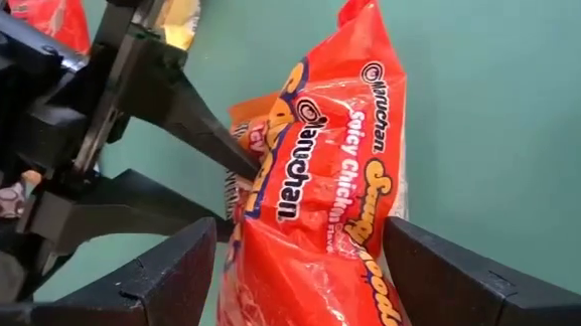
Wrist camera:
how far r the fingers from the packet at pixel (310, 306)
I estimate 23 mm.
